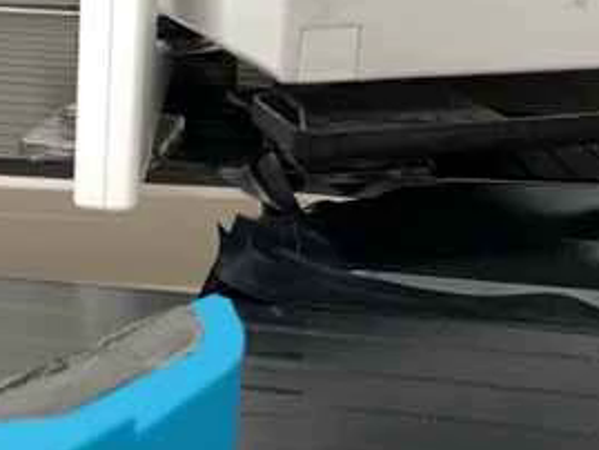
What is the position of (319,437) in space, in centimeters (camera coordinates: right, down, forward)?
(0.4, 4.7, 22.6)

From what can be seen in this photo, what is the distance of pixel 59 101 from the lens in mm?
435

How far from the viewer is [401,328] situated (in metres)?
0.274

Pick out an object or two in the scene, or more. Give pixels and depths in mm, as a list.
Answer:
- crumpled black sheeting (557, 246): 349 mm

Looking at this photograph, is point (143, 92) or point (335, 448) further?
point (143, 92)

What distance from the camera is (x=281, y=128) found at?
293mm

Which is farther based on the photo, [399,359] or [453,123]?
[453,123]

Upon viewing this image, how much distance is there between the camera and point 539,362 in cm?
26.5

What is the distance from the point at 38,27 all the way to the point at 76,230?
0.734ft

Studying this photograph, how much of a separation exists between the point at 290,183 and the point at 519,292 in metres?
0.080

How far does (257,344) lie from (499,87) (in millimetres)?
142

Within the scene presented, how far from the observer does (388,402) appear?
9.51 inches

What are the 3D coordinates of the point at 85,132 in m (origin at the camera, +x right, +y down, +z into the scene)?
(-0.065, -0.028, 0.299)

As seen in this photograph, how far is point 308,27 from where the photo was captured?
288 mm

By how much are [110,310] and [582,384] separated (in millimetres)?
122

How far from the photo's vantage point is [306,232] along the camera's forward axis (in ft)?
1.016

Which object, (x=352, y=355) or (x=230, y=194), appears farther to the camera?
(x=230, y=194)

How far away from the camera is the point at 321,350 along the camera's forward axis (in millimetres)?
259
